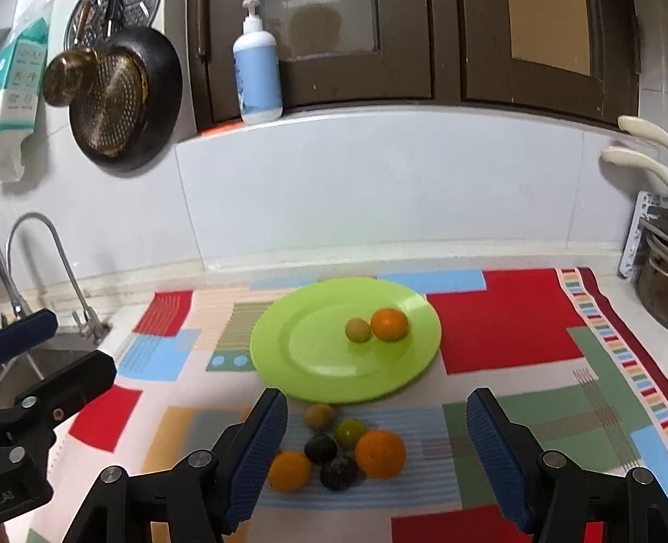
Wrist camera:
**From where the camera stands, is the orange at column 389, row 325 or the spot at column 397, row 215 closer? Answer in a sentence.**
The orange at column 389, row 325 is closest.

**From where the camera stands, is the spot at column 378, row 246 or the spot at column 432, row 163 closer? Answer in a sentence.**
The spot at column 432, row 163 is closest.

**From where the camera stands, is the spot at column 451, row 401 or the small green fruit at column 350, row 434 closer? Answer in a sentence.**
The small green fruit at column 350, row 434 is closest.

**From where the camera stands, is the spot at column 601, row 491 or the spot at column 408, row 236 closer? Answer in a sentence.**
The spot at column 601, row 491 is closest.

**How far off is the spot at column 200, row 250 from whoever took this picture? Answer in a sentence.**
The spot at column 200, row 250 sits about 49.2 centimeters away.

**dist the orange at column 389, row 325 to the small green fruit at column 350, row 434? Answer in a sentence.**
I'd say 13.8 centimeters.

